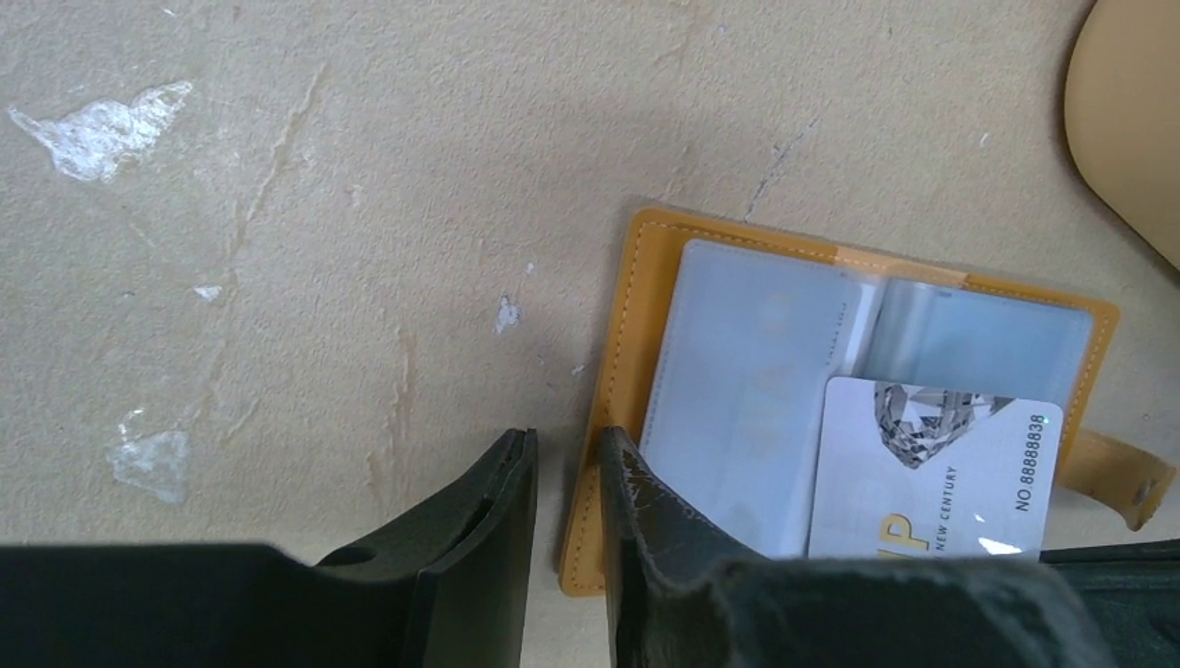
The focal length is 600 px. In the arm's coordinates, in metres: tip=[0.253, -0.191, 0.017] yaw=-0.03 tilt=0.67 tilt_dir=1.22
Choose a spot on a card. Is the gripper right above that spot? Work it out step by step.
Card: pixel (935, 455)
Where the gripper would land: (562, 432)
Offset right in the image ~ 0.094 m
Offset up in the image ~ -0.006 m
Image right, in the arm's axes = (cos(yaw), sin(yaw)) = (cos(-0.03), sin(-0.03)) = (1.000, -0.030)
Image up, in the arm's axes = (-sin(yaw), cos(yaw)) = (0.030, 1.000)
Move = offset right * image right + offset up * image up = 0.094 * (1.000, -0.030) + (-0.006) * (0.030, 1.000) = (0.094, -0.009) m
Goal = tip + move = (0.253, -0.191) + (0.094, -0.009) = (0.347, -0.200) m
Distance to move = sqrt(0.094**2 + (-0.009)**2) = 0.094 m
Lined up (within 0.02 m)? 0.094 >= 0.02, so no
